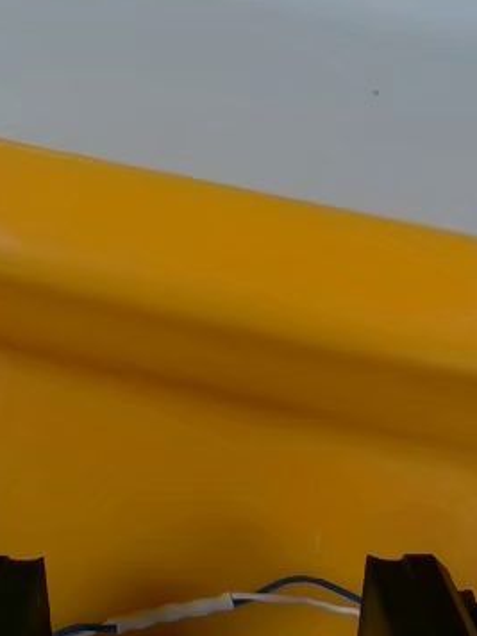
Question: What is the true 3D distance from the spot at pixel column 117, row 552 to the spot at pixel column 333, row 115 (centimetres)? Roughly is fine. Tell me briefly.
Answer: Around 10 centimeters, point to point.

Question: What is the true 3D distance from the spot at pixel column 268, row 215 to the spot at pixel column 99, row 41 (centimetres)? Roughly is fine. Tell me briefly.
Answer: Around 10 centimeters, point to point.

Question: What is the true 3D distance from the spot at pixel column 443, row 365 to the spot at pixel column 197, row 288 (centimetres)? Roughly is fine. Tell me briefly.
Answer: Around 3 centimeters, point to point.

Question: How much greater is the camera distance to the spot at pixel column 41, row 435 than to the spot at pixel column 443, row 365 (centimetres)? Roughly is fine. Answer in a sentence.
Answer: That's about 6 centimeters.

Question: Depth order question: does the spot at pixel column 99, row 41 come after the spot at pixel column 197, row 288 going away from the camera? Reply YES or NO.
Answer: YES

